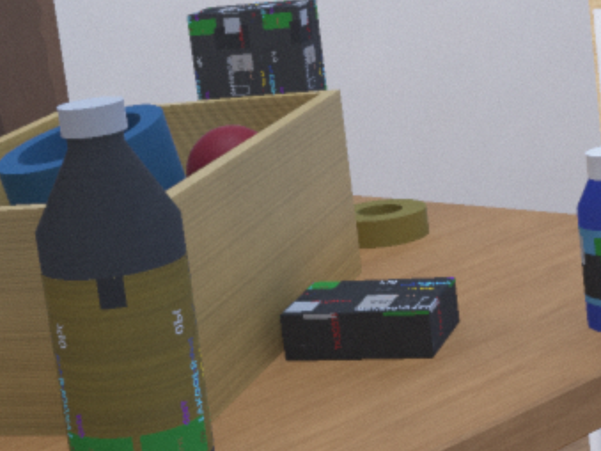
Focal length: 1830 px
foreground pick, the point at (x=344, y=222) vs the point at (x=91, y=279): the point at (x=91, y=279)
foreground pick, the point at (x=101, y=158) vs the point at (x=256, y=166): the point at (x=101, y=158)
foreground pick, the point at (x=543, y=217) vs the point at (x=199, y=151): the point at (x=199, y=151)
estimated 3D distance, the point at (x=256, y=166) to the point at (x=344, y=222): 16.2 centimeters
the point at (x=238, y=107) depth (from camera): 117.3 centimeters
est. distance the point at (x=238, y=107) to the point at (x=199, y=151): 8.3 centimeters
